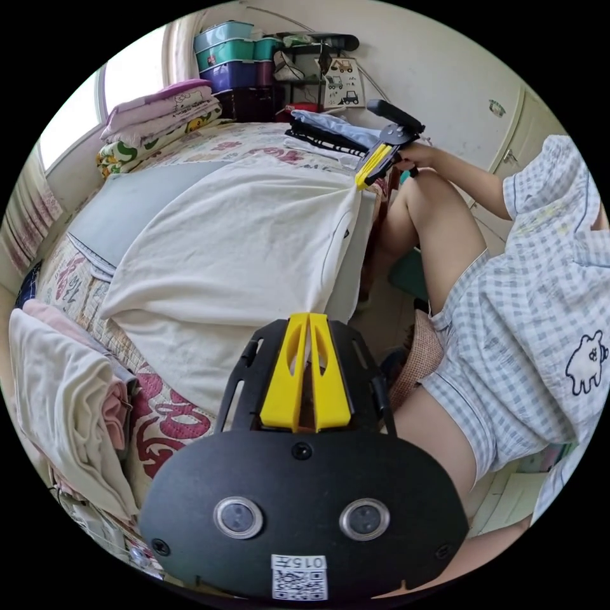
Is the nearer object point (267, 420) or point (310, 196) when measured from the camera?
point (267, 420)

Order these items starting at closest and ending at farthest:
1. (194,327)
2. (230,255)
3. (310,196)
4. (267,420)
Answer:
(267,420), (194,327), (230,255), (310,196)

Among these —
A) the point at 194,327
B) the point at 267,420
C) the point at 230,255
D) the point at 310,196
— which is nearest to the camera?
the point at 267,420

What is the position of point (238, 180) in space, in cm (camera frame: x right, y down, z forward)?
(-15.1, -28.7, 31.5)

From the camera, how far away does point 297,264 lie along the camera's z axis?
250 millimetres

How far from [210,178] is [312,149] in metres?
0.43

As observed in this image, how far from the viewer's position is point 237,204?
28.3cm

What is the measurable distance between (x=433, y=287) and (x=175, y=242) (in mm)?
576

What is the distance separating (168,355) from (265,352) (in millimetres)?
206

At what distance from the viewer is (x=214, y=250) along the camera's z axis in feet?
0.84

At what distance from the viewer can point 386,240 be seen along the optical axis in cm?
55.9

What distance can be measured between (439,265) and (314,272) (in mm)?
332

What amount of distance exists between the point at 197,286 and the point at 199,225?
136mm

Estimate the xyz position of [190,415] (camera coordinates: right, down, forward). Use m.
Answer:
(-0.145, 0.130, 0.171)

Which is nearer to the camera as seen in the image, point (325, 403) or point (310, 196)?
point (325, 403)

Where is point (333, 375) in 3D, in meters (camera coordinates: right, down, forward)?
(0.012, 0.030, 0.078)

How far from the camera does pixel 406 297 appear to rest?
88.3cm

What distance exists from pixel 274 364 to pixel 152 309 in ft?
0.85

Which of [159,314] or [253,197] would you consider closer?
[159,314]

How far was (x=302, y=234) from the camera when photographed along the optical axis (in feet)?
0.89

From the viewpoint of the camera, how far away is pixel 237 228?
26.6 cm

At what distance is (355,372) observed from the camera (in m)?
0.08

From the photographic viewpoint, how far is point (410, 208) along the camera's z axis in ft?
1.31
